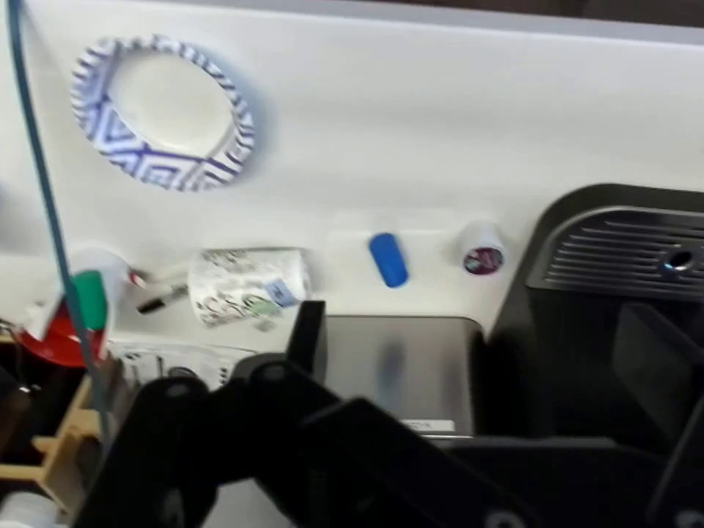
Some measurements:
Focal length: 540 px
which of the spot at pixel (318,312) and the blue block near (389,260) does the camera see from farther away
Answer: The blue block near (389,260)
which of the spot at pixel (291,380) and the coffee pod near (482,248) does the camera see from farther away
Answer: The coffee pod near (482,248)
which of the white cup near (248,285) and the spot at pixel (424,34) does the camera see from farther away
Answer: The white cup near (248,285)
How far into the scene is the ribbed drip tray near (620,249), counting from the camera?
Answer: 522 millimeters
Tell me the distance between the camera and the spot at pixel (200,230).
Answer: 598 millimeters
